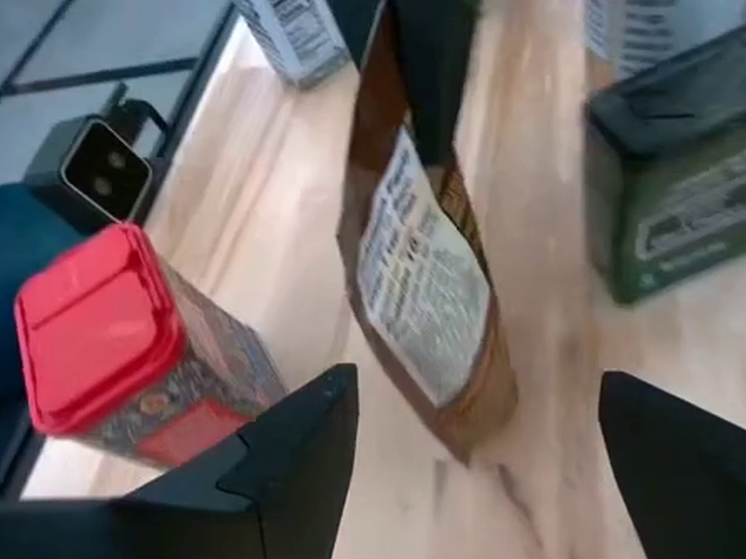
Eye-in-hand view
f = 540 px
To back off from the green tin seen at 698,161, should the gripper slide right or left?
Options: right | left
left
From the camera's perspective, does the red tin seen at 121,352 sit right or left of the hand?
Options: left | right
left
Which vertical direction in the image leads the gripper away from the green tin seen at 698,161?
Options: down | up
down
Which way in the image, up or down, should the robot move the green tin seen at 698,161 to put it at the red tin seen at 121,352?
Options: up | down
down
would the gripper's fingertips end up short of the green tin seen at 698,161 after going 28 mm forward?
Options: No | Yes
Yes
